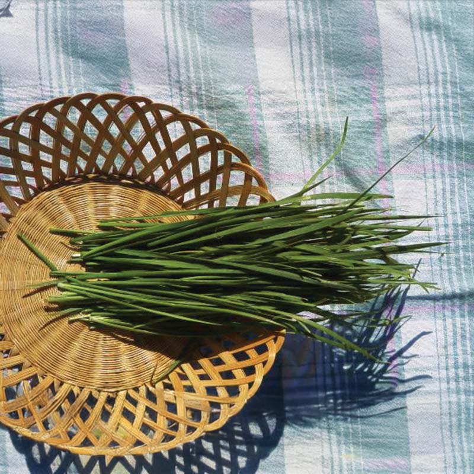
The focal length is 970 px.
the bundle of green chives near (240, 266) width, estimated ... 0.084 m
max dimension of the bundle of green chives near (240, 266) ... 0.270 m
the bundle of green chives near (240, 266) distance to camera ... 0.653 m
